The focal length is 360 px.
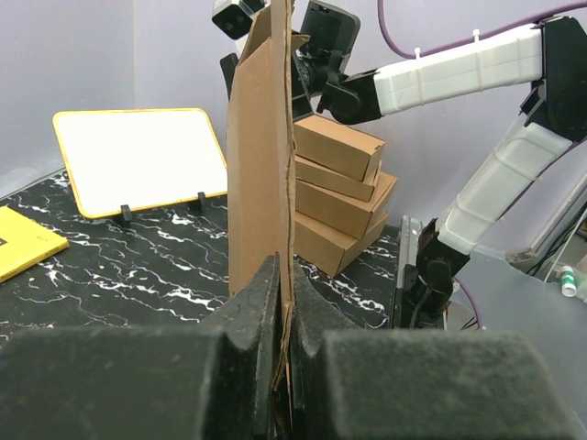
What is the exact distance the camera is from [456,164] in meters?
0.77

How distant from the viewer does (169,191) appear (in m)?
0.69

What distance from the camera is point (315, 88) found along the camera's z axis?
1.526 ft

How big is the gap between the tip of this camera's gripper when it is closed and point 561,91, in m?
0.41

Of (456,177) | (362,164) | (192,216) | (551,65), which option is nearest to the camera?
(551,65)

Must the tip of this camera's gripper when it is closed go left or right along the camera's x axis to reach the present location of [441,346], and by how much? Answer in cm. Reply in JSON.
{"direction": "right", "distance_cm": 1.6}

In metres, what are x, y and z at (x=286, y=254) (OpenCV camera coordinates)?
(0.000, 0.010, 0.117)

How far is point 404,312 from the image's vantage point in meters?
0.60

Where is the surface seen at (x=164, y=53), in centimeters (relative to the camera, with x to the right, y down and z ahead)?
(-29.3, -40.5, 85.6)

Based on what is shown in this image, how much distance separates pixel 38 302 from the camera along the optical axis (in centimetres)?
47.4

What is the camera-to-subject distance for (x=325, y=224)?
2.156ft

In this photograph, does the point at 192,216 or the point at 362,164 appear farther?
the point at 192,216

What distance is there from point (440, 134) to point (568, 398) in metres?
0.50

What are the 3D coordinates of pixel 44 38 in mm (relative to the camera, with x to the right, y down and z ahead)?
(-444, -338, 651)

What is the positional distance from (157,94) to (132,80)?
0.07 meters

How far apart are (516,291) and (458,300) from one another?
0.16m

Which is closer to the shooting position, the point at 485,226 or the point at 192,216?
the point at 485,226

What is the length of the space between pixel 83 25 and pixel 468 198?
31.09 inches

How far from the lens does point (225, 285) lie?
57.0 cm

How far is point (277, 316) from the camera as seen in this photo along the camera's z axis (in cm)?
10.5

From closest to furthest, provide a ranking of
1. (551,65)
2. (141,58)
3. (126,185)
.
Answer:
(551,65) → (126,185) → (141,58)

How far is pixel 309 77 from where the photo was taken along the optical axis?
44.7 cm

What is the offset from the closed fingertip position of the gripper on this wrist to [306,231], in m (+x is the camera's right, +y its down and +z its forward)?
(0.037, -0.003, 0.495)

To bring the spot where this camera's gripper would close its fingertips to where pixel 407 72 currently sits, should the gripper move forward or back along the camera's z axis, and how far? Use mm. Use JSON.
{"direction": "forward", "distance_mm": 286}

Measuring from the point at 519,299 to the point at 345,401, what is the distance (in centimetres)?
81.2

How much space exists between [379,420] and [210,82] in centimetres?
91.4

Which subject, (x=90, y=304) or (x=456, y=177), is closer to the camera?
(x=90, y=304)
